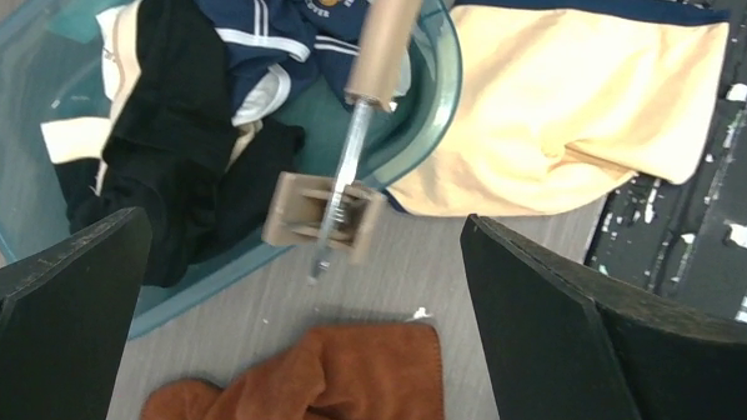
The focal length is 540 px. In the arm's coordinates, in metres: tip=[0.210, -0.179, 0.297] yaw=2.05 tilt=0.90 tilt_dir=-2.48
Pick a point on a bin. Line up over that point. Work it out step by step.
Bin: pixel (25, 81)
Spot straight below the gripper: (375, 189)
Offset right in the picture ≈ -0.292 m
Offset up in the picture ≈ 0.083 m
Picture right, in the arm's axes = (cos(yaw), sin(yaw)) = (cos(2.05), sin(2.05)) = (-0.461, 0.887)
Picture up, in the arm's axes = (-sin(yaw), cos(yaw)) = (-0.887, -0.461)
Move = offset right × picture right + offset up × picture up = -0.292 × (-0.461, 0.887) + 0.083 × (-0.887, -0.461) = (0.061, -0.297) m
New position = tip + move = (0.210, -0.179) + (0.061, -0.297) = (0.271, -0.476) m
Length of the move = √(0.061² + (-0.297)²) = 0.303 m
Lined up to begin with (within 0.02 m)? 0.303 ≥ 0.02, so no
